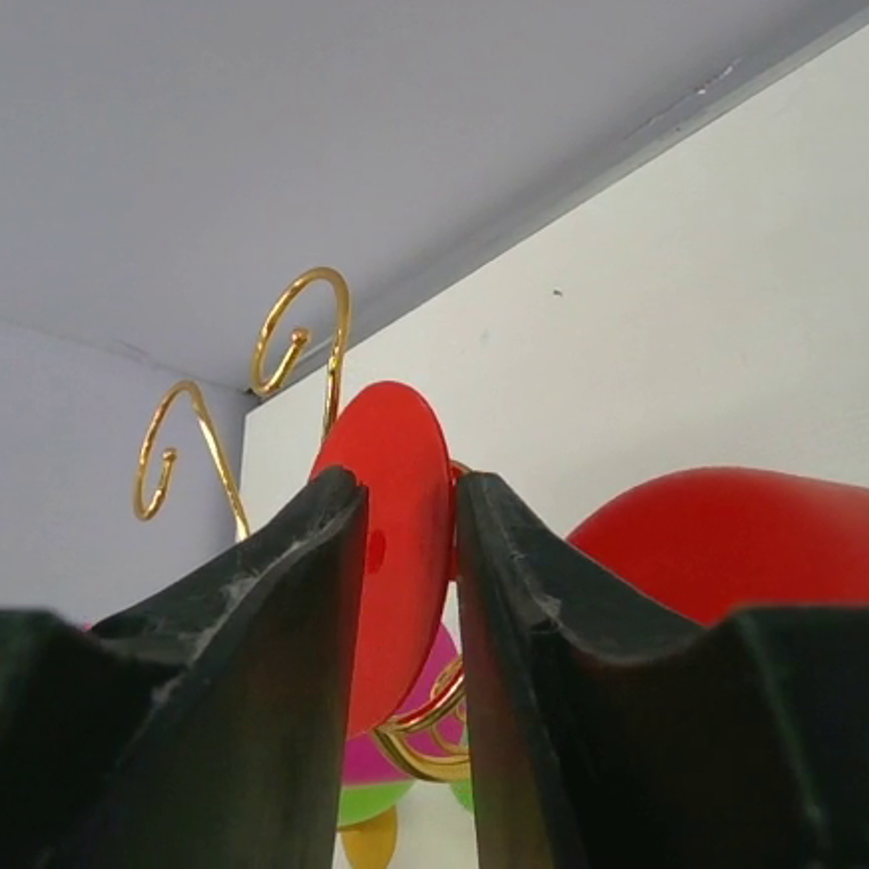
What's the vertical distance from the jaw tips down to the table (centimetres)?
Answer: approximately 36 cm
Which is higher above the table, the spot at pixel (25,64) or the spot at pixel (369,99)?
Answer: the spot at pixel (25,64)
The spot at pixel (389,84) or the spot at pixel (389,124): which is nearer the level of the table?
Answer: the spot at pixel (389,124)
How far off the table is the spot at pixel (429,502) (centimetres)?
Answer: approximately 36 cm
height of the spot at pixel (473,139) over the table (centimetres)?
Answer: approximately 10 cm
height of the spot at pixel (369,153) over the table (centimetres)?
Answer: approximately 15 cm
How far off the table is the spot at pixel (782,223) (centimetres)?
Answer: approximately 0 cm
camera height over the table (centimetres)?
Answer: approximately 45 cm
